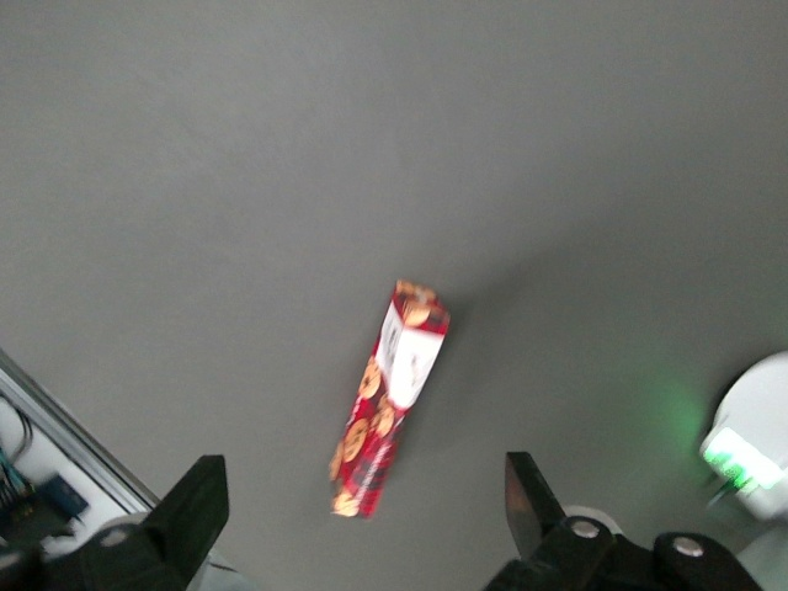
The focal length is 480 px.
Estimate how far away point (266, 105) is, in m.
0.444
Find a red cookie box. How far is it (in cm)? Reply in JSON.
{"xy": [414, 326], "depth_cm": 42.7}
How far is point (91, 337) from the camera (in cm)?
49.8
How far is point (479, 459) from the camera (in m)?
0.582
